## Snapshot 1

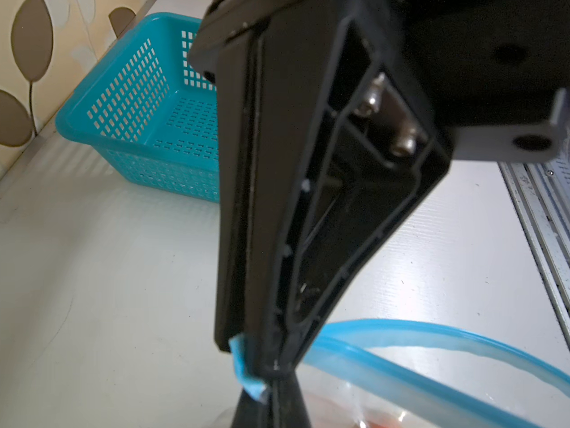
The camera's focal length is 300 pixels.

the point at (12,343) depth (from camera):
28 cm
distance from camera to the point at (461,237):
42 cm
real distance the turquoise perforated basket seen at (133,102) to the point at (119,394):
33 cm
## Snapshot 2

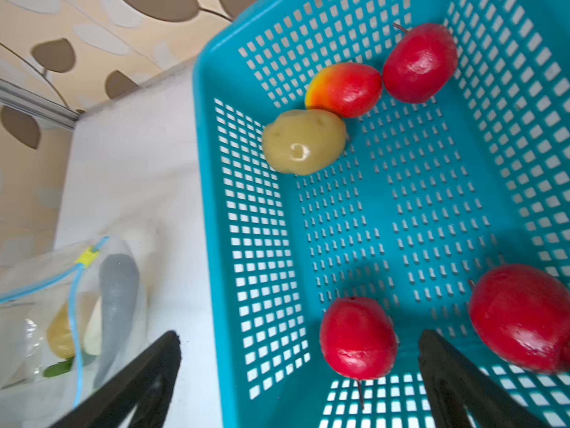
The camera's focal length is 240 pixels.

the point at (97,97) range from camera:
57 cm
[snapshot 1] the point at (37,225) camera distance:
35 cm
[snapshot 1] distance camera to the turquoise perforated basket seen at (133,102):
40 cm
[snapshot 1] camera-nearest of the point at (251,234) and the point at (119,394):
the point at (251,234)
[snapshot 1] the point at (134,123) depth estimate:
40 cm
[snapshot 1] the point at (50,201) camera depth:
36 cm
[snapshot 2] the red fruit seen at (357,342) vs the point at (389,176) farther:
the point at (389,176)
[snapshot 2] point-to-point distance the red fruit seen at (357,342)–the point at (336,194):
14 cm
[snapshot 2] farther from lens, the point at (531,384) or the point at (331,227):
the point at (331,227)
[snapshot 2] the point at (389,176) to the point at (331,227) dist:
8 cm
